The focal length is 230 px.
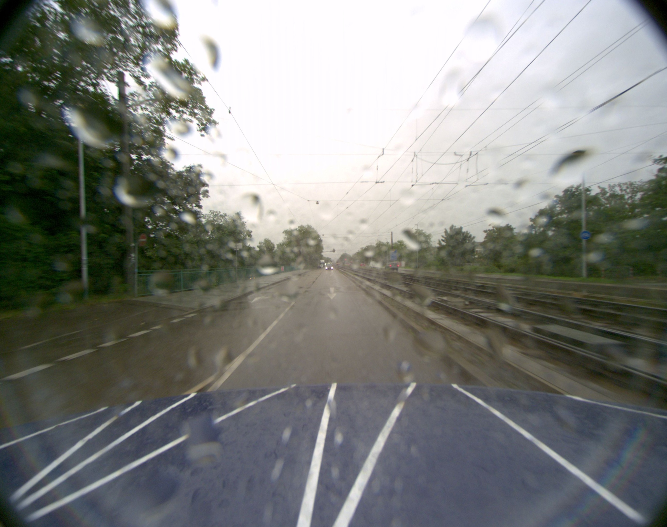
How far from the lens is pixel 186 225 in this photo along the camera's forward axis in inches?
647

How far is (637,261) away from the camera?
682 inches

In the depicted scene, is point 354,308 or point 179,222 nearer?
point 354,308

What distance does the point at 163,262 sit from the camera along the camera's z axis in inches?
713

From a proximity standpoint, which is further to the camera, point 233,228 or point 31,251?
point 233,228

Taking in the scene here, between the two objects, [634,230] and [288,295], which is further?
[634,230]

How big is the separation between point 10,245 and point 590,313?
19.1 meters

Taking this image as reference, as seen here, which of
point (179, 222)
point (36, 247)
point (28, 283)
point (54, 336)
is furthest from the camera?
point (179, 222)

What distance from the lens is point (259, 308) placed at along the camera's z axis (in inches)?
373

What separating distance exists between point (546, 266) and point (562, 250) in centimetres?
426

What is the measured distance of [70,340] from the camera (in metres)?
6.12

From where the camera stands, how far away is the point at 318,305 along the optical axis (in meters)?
9.33

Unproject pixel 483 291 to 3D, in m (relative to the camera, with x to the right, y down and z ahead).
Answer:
(7.65, 1.32, 12.04)

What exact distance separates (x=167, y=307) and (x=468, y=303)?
1174cm

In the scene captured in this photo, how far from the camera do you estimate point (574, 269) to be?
22.2 metres

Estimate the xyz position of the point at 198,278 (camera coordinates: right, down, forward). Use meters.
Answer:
(-8.79, 0.78, 15.08)

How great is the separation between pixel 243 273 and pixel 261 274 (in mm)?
5854

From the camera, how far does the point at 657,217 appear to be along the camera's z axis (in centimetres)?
1497

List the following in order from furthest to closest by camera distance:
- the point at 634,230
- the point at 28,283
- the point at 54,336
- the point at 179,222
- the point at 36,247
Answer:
1. the point at 634,230
2. the point at 179,222
3. the point at 36,247
4. the point at 28,283
5. the point at 54,336

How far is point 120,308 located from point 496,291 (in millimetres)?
16769

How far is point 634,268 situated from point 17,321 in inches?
1364

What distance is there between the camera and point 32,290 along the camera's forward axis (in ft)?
31.1

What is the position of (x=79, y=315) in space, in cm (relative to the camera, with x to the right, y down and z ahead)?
(-949, 182, 871)
